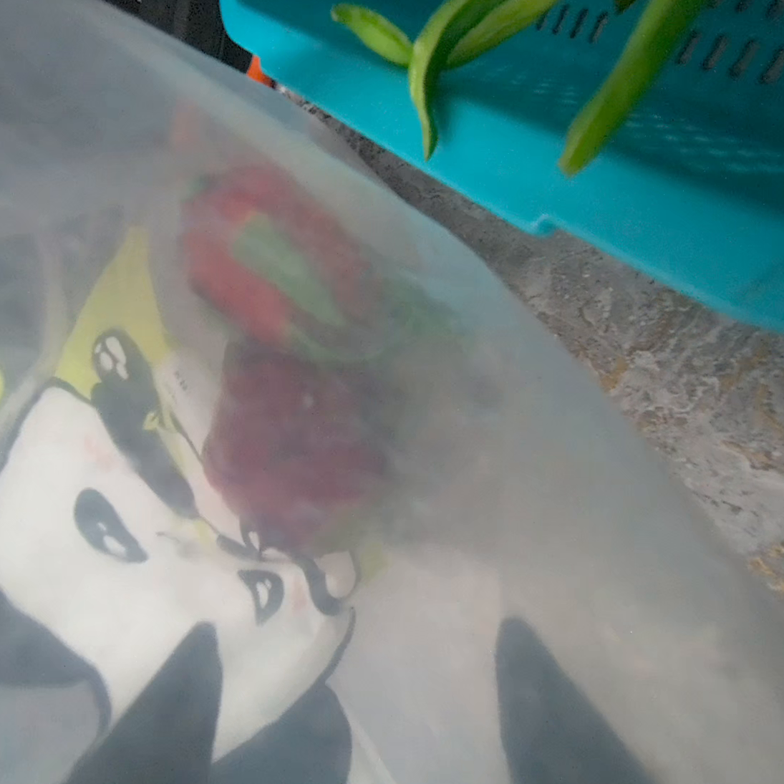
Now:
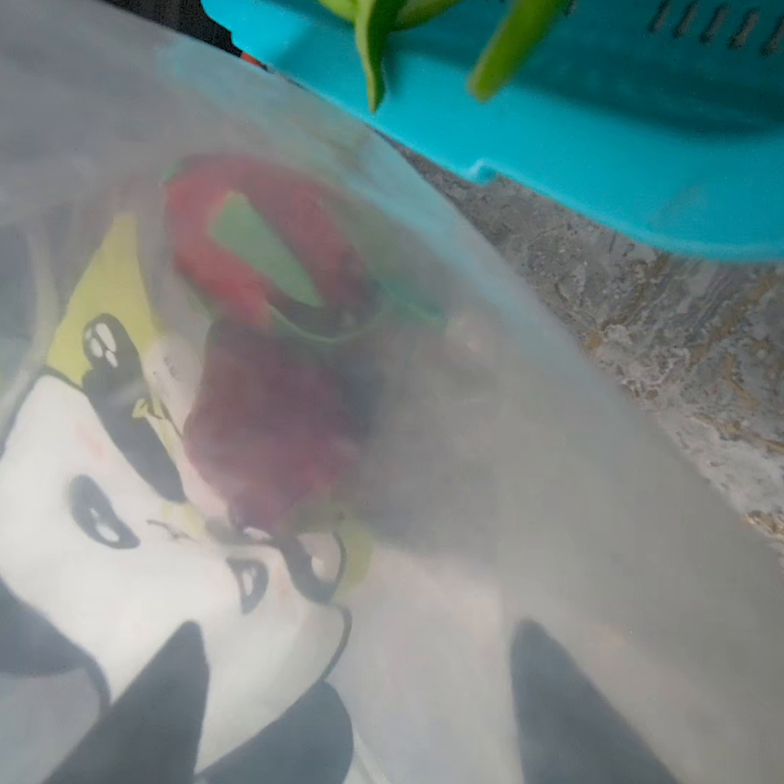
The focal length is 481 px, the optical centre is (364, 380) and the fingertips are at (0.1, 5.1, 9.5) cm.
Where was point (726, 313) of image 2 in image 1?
[756, 344]
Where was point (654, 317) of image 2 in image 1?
[682, 345]
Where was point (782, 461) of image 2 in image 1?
out of view
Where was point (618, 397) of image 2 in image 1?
[637, 439]
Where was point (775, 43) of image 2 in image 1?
out of view
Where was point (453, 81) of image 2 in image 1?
[507, 131]
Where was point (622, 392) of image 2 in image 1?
[645, 426]
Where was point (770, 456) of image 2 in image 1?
out of view
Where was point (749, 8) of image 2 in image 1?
[779, 43]
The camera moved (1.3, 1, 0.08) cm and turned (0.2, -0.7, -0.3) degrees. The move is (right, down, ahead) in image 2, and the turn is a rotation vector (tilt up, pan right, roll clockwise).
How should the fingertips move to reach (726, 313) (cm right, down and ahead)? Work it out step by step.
In image 1: (756, 344)
Lens distortion: small
Corrected for the turn = (756, 344) rotated by (-0.2, 0.7, 0.3) degrees = (766, 347)
Parallax in x = 766 − 726 = 40 px
Pixels from centre = 766 − 364 = 402 px
Depth = (focal length × move right − pixels from centre × move ahead) / parallax = (481 × 1.3 − 402 × 0.08) / 40 = (625.3 − 32.16) / 40 = 593.14 / 40 = 14.8 cm
Right of the camera ≈ 11.2 cm
Down from the camera ≈ -1.9 cm
From the fingertips = (right, down, depth) − fingertips = (11.2, -1.9, 14.8) − (0.1, 5.1, 9.5) = (11.1, -7.0, 5.3) cm
Between the fingers? no
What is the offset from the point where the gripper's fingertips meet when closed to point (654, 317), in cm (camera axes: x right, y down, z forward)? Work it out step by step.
In image 1: (682, 345)
Lens distortion: small
Corrected for the turn = (682, 345) rotated by (-0.2, 0.7, 0.3) degrees = (691, 348)
Parallax in x = 691 − 654 = 37 px
Pixels from centre = 691 − 364 = 327 px
Depth = (focal length × move right − pixels from centre × move ahead) / parallax = (481 × 1.3 − 327 × 0.08) / 37 = (625.3 − 26.16) / 37 = 599.14 / 37 = 16.2 cm
Right of the camera = (x − centre x) × depth / focal length = (654 − 364) × 16.2 / 481 = 9.8 cm
Down from the camera = (y − centre y) × depth / focal length = (317 − 380) × 16.2 / 481 = -2.1 cm
From the fingertips = (right, down, depth) − fingertips = (9.8, -2.1, 16.2) − (0.1, 5.1, 9.5) = (9.7, -7.2, 6.7) cm
Between the fingers? no
